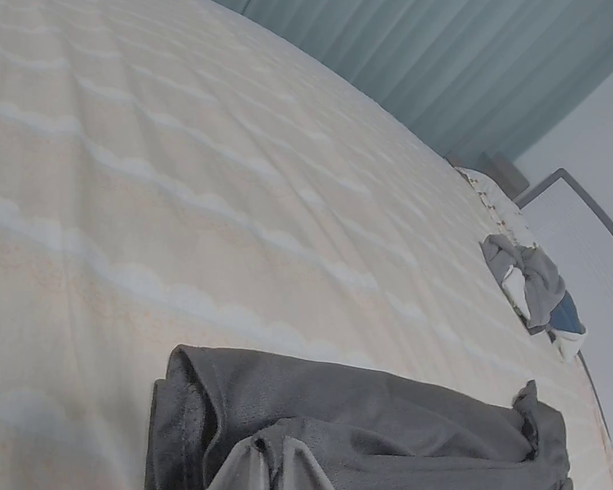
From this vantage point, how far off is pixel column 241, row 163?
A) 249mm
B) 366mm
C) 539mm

A

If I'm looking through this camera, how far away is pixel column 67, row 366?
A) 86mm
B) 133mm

A

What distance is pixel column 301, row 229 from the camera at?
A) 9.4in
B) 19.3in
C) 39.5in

A

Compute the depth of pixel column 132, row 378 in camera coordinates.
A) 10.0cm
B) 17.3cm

A

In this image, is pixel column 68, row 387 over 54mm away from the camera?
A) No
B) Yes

B

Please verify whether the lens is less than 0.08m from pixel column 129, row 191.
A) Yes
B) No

B

